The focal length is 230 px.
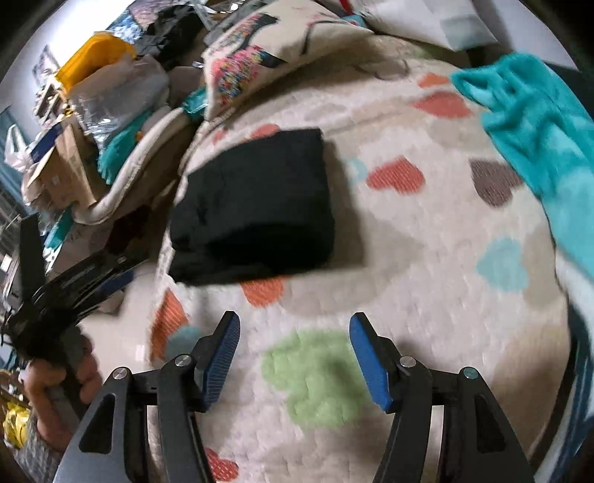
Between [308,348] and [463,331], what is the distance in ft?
0.39

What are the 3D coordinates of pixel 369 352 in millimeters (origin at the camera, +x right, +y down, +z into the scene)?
(32, 41, 86)

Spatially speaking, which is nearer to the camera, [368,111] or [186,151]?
[368,111]

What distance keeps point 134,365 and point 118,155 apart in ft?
2.57

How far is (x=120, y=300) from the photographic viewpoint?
36.29 inches

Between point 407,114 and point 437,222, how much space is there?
190mm

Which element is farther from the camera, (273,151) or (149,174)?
(149,174)

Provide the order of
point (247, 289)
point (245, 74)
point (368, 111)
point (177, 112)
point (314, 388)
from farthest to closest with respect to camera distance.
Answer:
point (177, 112)
point (245, 74)
point (368, 111)
point (247, 289)
point (314, 388)

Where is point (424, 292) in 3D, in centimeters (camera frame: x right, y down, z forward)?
(10.0, 2.8, 15.4)

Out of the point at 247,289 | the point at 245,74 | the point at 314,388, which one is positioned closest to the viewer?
the point at 314,388

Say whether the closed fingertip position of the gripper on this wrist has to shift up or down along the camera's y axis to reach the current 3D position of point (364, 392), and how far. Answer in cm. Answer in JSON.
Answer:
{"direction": "down", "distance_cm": 5.8}

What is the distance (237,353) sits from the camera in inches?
7.20

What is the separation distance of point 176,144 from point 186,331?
499 millimetres

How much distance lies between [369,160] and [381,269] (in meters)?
0.14

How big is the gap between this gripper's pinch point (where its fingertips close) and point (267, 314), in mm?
71

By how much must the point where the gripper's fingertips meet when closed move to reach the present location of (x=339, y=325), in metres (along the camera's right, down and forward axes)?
(0.034, 0.017, 0.038)

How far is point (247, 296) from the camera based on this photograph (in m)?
0.21

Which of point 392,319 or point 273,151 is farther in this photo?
point 273,151

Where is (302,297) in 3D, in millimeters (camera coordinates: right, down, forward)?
(7, 35, 192)

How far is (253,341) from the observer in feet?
0.60

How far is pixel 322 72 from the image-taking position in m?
0.37

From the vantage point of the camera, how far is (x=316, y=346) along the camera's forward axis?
164 millimetres

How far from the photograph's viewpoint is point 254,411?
14.9 cm

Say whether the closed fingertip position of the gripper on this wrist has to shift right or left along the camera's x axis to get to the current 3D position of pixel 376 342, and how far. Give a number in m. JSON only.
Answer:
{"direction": "right", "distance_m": 0.035}

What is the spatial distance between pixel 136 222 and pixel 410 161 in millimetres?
1347

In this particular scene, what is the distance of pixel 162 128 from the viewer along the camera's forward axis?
444 mm

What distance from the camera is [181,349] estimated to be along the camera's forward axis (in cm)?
20.7
